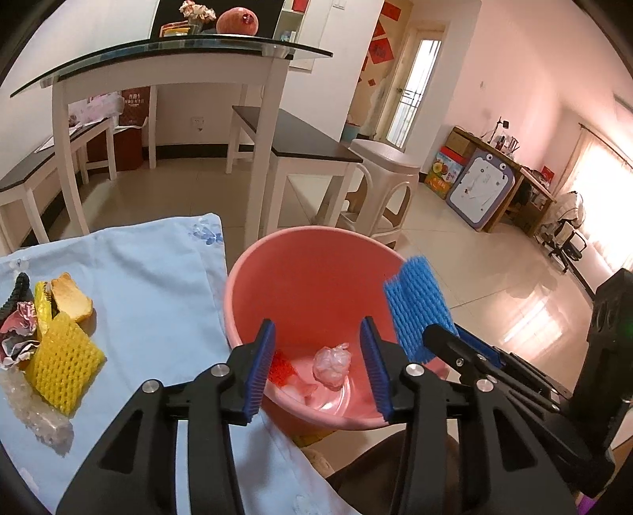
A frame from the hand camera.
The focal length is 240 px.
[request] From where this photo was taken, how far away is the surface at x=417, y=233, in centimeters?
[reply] I'd estimate 149.3 cm.
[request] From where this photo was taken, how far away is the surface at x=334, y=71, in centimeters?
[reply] I'd estimate 137.4 cm.
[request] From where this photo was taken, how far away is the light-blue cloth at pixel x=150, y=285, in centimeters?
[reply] I'd estimate 20.1 cm.
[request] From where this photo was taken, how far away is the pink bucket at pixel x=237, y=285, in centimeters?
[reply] I'd estimate 20.1 cm.
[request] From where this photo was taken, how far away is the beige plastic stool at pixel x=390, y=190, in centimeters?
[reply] I'd estimate 91.0 cm.
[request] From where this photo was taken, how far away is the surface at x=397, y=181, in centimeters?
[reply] I'd estimate 90.4 cm.
